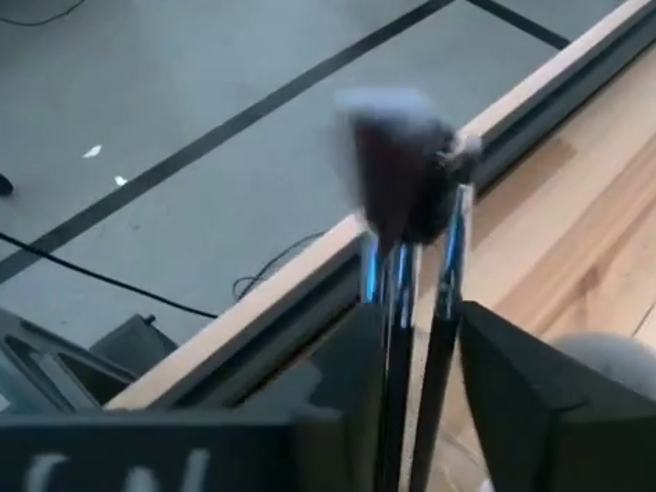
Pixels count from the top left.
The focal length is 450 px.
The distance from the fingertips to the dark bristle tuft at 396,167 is 4cm.
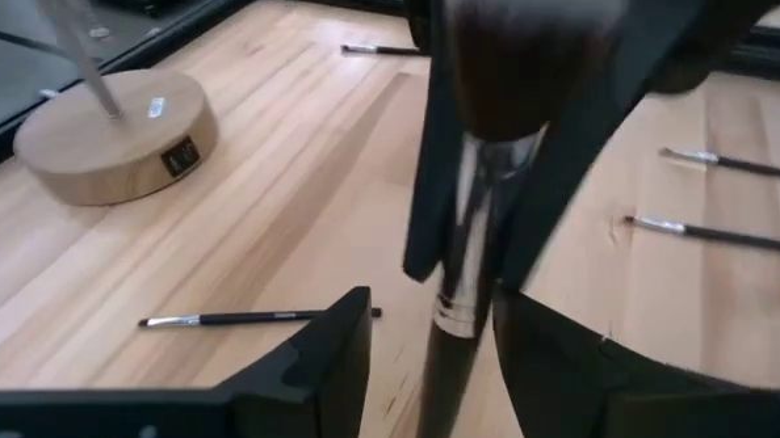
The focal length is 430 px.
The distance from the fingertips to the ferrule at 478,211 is 4cm.
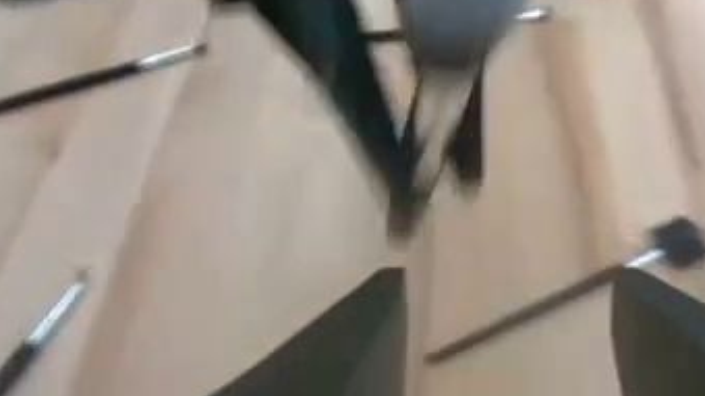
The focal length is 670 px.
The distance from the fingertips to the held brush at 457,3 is 7cm.
